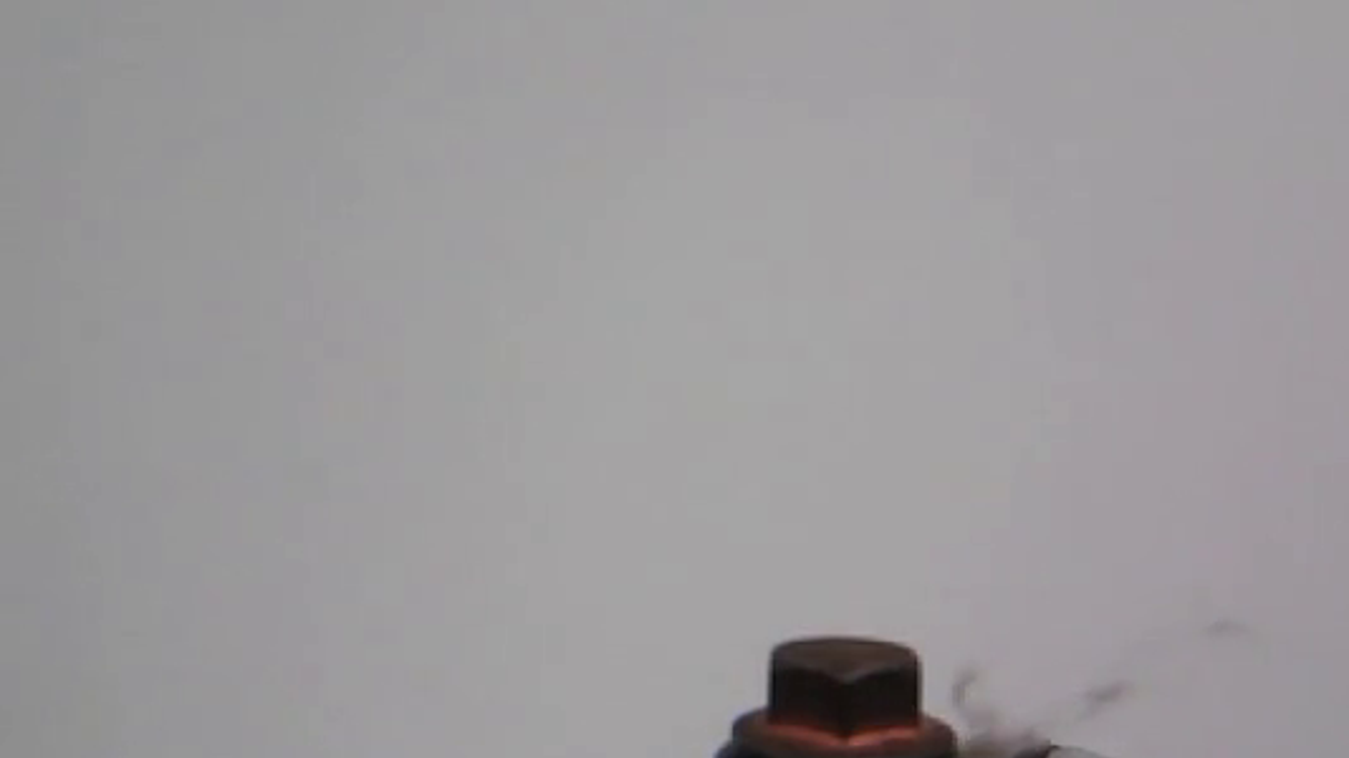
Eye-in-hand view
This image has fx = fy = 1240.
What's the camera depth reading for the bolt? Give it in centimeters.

10.6

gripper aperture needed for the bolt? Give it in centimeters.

1.3

